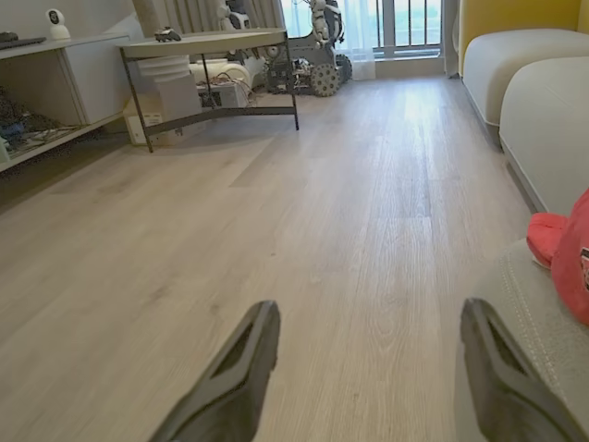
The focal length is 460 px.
- Give me the depth of the spot at (438,140). Tell me briefly.
- Depth: 192 cm.
- Give me the depth of the spot at (584,228). Tell me briefly.
- Depth: 29 cm.
- Give me the depth of the spot at (239,96). Tell me briefly.
- Depth: 285 cm.
- Give me the depth of the spot at (390,251). Tell me briefly.
- Depth: 114 cm.
- Give me the depth of the spot at (293,288). Tell me briefly.
- Depth: 106 cm.
- Give me the depth of the spot at (121,89). Tell me briefly.
- Depth: 233 cm.
- Let me know the depth of the spot at (234,163). Tell me briefly.
- Roughly 202 cm from the viewpoint.
- How far is the spot at (390,251) located from the spot at (121,89)? Tell me briefly.
- About 173 cm apart.
